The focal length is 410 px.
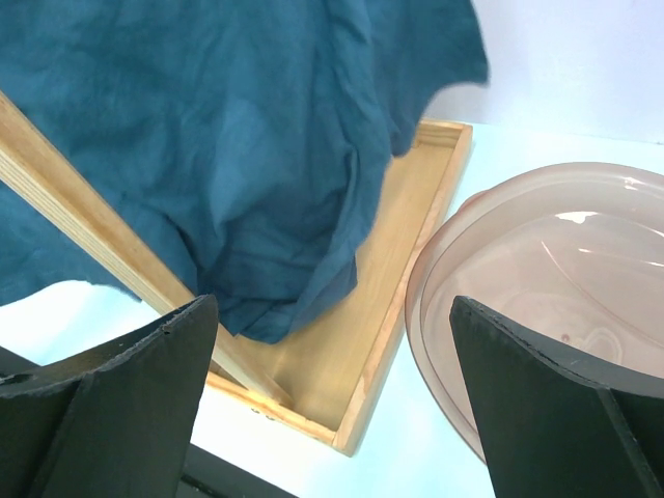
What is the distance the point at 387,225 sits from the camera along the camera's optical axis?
66.5cm

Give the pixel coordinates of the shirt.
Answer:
(218, 136)

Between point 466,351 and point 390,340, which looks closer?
point 466,351

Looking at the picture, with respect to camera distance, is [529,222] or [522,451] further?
[529,222]

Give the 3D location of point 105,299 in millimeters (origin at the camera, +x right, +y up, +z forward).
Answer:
(-398, -82, 693)

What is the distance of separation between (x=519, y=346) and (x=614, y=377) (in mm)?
23

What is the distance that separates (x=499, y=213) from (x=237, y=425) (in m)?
0.455

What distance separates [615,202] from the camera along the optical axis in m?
0.536

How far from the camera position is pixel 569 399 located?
7.3cm

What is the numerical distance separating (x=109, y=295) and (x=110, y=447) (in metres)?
0.709

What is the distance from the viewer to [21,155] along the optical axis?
0.176m

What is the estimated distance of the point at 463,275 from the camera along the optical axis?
1.911 ft

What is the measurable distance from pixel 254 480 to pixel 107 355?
483mm

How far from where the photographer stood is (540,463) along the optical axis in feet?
0.276

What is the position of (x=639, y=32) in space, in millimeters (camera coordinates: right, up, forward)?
(424, 307, 562)

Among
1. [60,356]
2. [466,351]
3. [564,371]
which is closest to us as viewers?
[564,371]

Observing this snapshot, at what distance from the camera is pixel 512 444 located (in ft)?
0.320

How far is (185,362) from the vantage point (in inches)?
4.54
